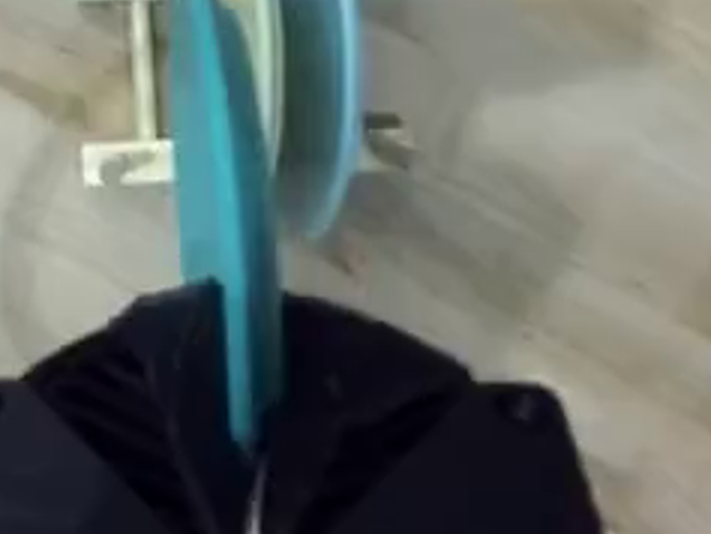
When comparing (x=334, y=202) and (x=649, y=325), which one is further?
(x=649, y=325)

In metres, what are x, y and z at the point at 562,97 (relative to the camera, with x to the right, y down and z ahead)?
(0.081, -0.068, 0.445)

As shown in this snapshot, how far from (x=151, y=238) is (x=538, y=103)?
16.2 centimetres

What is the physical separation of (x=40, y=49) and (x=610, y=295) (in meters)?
0.248

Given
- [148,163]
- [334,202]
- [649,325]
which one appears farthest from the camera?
[649,325]

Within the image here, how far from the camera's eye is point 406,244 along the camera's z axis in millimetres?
443

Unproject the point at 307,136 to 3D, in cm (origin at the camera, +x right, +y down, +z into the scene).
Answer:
(-1.5, -4.0, 33.8)

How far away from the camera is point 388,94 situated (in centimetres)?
43.2

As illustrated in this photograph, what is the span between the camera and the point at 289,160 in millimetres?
350

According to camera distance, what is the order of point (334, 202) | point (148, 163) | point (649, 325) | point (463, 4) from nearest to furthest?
point (334, 202) < point (148, 163) < point (463, 4) < point (649, 325)

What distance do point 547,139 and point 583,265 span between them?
0.054m

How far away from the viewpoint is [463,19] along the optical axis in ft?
1.420

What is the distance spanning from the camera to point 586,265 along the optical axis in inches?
18.03

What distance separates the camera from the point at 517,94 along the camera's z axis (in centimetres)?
44.1

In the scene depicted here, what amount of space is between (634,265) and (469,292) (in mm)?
69

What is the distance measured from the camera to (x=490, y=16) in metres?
0.435

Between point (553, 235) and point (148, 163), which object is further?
point (553, 235)

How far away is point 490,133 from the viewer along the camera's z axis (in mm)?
442

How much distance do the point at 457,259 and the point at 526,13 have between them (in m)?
0.100

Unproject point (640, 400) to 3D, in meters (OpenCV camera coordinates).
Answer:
(0.117, 0.055, 0.472)

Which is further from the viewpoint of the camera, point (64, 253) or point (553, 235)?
point (553, 235)

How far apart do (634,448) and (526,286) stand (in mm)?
85

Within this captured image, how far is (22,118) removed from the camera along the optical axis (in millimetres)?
407
